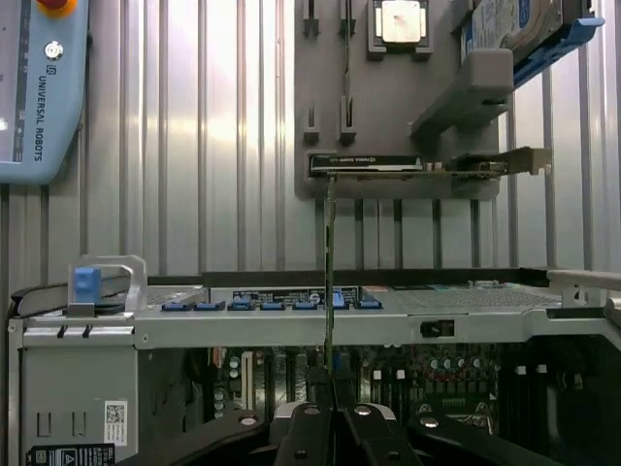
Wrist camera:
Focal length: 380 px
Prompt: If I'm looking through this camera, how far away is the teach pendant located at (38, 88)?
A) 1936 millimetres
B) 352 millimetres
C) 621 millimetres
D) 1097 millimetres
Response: B) 352 millimetres

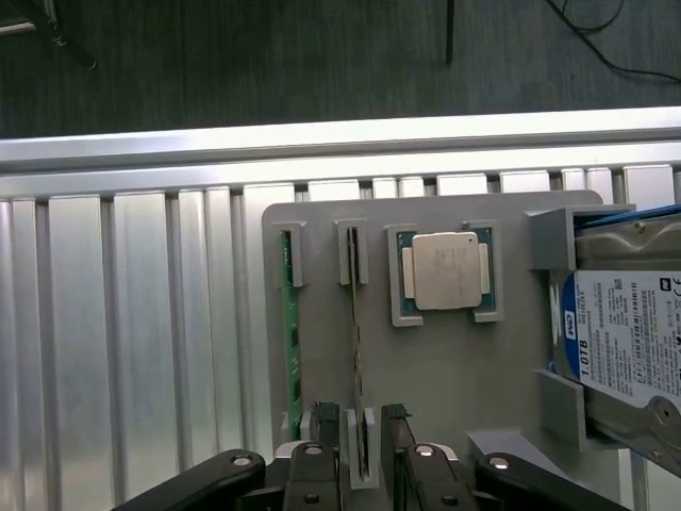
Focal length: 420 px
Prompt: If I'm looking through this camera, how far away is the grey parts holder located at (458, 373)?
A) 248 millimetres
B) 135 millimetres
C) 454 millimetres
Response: A) 248 millimetres

